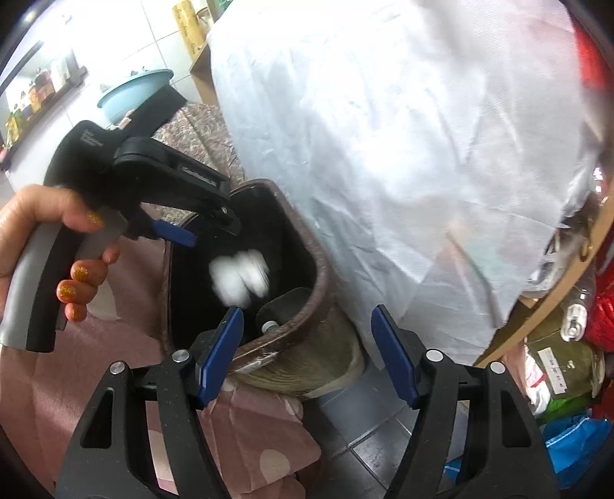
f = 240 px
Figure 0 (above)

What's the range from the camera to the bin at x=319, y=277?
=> Maybe 21.5 centimeters.
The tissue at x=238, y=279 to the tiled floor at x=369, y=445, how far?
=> Estimated: 57.0 centimeters.
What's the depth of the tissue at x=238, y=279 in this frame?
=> The tissue at x=238, y=279 sits about 48.8 centimeters away.
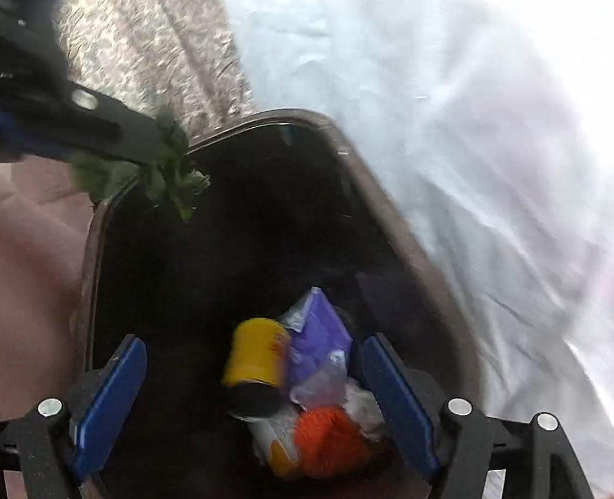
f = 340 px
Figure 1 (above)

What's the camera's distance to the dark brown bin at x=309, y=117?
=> Around 25.6 centimeters.
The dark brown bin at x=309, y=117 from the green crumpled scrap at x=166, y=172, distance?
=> ~16.7 centimeters
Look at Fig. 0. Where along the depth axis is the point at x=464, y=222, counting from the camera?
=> I'd say 13.7 centimeters.
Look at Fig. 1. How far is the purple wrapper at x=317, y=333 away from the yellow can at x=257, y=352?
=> 8.9 centimeters
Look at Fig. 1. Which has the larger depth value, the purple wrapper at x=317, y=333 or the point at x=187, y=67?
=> The point at x=187, y=67 is more distant.
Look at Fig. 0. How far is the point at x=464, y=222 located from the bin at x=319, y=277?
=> Approximately 13.3 centimeters.
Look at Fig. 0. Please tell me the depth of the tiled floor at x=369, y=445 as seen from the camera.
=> Close to 46.0 centimeters.
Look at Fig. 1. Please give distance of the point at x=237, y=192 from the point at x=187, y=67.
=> About 49.3 centimeters, straight-line.
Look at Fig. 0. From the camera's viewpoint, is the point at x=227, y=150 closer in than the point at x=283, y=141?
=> no
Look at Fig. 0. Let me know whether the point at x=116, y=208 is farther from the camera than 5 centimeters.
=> yes
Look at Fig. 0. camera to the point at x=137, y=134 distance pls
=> Somewhere near 11.0 centimeters.
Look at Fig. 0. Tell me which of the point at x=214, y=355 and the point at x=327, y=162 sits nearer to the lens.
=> The point at x=214, y=355 is nearer.
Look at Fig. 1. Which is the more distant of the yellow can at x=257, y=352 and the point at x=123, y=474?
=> Farther: the yellow can at x=257, y=352
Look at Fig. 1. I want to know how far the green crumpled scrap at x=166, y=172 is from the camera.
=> 11.8 centimeters or so.
